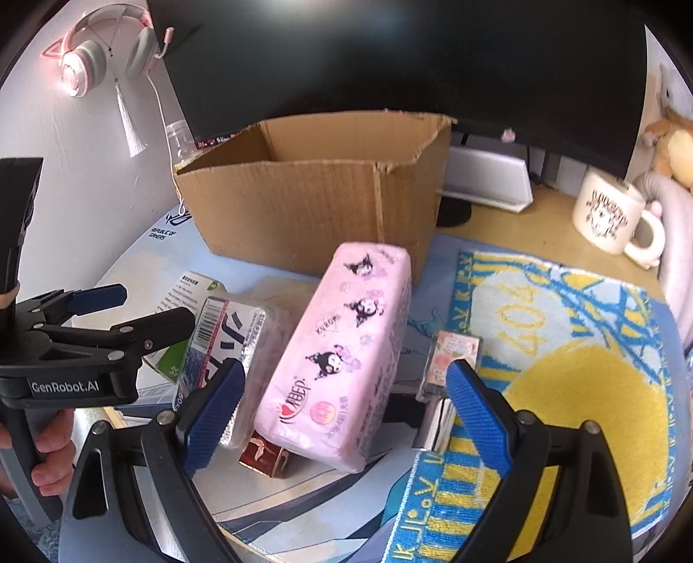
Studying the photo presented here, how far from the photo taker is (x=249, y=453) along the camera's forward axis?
115 millimetres

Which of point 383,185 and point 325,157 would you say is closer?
point 383,185

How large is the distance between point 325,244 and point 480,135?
0.680 ft

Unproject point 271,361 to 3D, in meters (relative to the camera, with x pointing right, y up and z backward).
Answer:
(-0.040, -0.040, -0.138)

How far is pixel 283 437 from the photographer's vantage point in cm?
8.0

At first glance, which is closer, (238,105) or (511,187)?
(511,187)

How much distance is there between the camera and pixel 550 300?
0.577 ft

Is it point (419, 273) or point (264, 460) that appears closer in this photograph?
point (264, 460)

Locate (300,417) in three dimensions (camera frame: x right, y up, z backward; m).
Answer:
(-0.015, -0.045, -0.084)

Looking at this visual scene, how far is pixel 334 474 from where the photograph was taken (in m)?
0.123

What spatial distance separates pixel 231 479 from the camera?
12.1 centimetres

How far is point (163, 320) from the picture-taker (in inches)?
4.60

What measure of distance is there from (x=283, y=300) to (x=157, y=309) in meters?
0.097

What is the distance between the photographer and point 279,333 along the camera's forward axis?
0.143 metres

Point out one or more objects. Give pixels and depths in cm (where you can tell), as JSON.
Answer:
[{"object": "small red box", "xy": [264, 459], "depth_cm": 11.3}, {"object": "small clear case", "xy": [451, 360]}, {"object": "pink Kuromi tissue pack", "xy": [342, 347], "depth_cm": 10.3}, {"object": "blue-yellow towel", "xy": [563, 347], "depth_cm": 14.6}, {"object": "mug", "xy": [611, 212]}]

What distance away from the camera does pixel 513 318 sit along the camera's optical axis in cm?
17.2

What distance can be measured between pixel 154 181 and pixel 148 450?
0.525m

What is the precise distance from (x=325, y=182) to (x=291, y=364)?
0.099 metres
